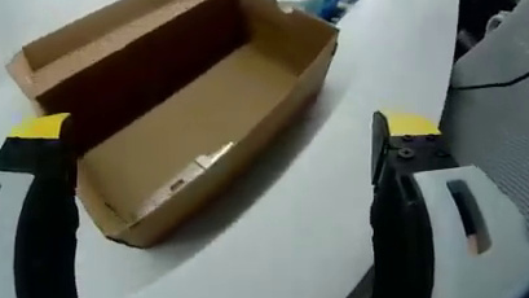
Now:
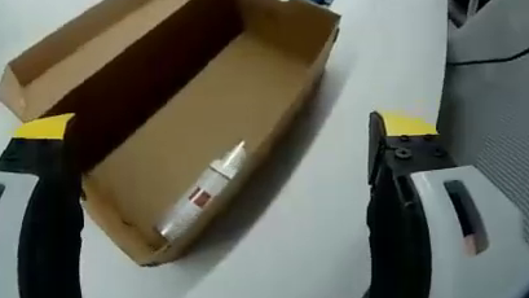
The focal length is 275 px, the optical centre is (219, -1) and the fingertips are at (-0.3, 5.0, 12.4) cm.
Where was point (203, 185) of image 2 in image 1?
[185, 177]
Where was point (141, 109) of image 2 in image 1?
[141, 102]
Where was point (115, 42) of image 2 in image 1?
[124, 38]
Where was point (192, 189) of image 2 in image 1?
[174, 180]
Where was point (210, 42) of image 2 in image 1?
[214, 47]
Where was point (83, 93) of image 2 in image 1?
[87, 79]
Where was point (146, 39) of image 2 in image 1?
[152, 38]
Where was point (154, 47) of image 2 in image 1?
[160, 46]
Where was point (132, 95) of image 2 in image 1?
[133, 88]
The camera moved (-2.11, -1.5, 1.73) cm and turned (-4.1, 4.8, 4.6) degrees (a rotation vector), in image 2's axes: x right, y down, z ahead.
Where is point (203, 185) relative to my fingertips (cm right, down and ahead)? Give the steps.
Same point in image 1: (185, 177)
Lens distortion: too large to triangulate
Depth ≈ 19.8 cm
Right of the camera ≈ -1.4 cm
Down from the camera ≈ 16.1 cm
From the fingertips = (right, down, depth) - fingertips = (-1.4, 16.1, 19.8) - (-0.3, 5.0, 12.4) = (-1.1, 11.1, 7.4) cm
Between the fingers? no
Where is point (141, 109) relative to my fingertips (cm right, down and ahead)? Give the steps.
Same point in image 1: (141, 102)
Lens distortion: significant, but it mostly cancels in the depth
Corrected for the turn = (141, 102) rotated by (4.1, -4.8, -4.6) degrees = (126, 89)
Parallax in y = 89 - 109 = -20 px
Pixels from centre = 89 - (-1) = 90 px
Depth = (focal length × move down - pixels from centre × move ahead) / parallax = (275 × (-1.5) - 90 × 1.73) / (-20) = (-412.5 - 155.7) / (-20) = -568.2 / (-20) = 28.4 cm
Right of the camera ≈ -8.8 cm
Down from the camera ≈ 12.4 cm
From the fingertips = (right, down, depth) - fingertips = (-8.8, 12.4, 28.4) - (-0.3, 5.0, 12.4) = (-8.5, 7.4, 16.0) cm
Between the fingers? no
